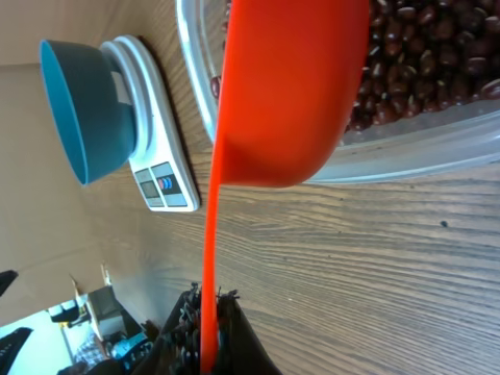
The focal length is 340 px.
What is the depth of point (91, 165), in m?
0.35
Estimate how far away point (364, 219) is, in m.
0.20
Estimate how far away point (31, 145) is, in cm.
103.0
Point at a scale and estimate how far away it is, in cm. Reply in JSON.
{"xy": [159, 167], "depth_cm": 40.4}
